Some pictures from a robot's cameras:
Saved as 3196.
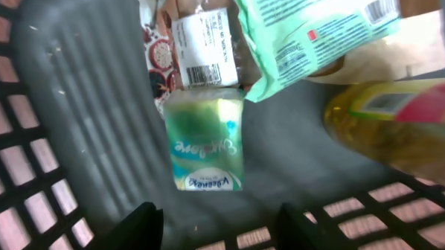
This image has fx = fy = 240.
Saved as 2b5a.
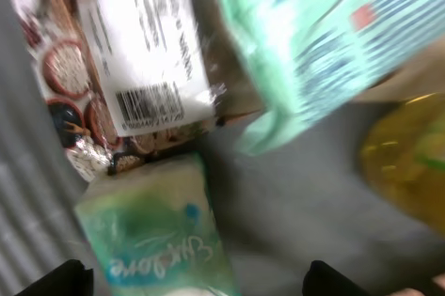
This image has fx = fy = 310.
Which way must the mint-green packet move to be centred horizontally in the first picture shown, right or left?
left

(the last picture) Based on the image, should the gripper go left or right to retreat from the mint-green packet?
right

